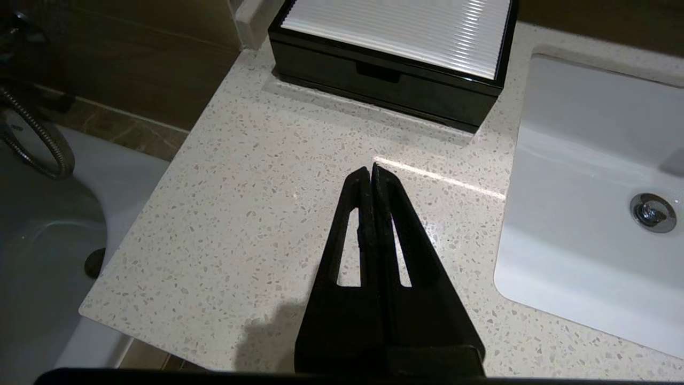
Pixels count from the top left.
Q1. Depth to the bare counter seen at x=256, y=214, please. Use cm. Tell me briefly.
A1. 31.6 centimetres or so.

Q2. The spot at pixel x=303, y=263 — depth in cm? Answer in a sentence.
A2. I'd estimate 29.8 centimetres.

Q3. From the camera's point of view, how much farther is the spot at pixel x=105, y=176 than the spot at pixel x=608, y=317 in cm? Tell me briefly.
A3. Looks like 31.9 centimetres.

